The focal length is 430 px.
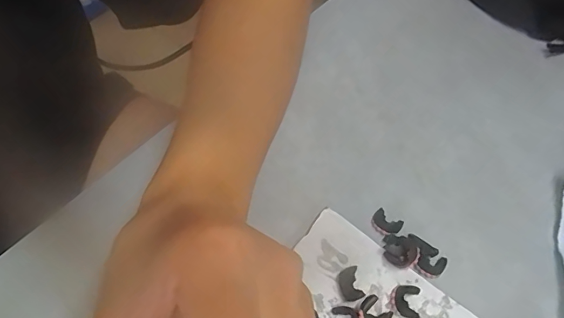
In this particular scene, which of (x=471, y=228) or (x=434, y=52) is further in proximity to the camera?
(x=434, y=52)

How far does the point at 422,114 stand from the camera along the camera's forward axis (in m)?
0.292

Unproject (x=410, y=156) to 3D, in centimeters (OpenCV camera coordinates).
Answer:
(7.9, -0.1, 26.9)

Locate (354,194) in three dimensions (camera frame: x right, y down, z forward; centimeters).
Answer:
(4.2, 2.0, 25.3)

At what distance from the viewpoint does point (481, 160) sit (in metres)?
0.273

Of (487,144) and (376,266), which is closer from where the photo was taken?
(376,266)

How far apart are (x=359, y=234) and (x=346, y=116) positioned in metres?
0.087

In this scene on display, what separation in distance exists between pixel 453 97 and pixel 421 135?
0.044 metres

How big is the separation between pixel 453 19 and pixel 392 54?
7.5 cm

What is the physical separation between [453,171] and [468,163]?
1.4cm

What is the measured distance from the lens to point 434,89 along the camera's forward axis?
306mm

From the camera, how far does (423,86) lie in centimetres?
30.6

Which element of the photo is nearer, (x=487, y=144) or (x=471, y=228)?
(x=471, y=228)

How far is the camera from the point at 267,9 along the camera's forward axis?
259 millimetres

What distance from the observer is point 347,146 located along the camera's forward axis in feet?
0.889

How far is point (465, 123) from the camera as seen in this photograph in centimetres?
28.9

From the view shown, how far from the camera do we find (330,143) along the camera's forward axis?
271 millimetres

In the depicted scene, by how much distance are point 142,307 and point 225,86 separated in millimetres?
127

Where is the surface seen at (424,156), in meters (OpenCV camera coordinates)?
(0.088, -0.002, 0.271)

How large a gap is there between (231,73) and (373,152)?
10.2 centimetres

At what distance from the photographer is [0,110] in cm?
38.9

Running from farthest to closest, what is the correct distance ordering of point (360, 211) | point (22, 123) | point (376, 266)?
point (22, 123) → point (360, 211) → point (376, 266)

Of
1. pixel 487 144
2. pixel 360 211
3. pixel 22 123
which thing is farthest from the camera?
pixel 22 123
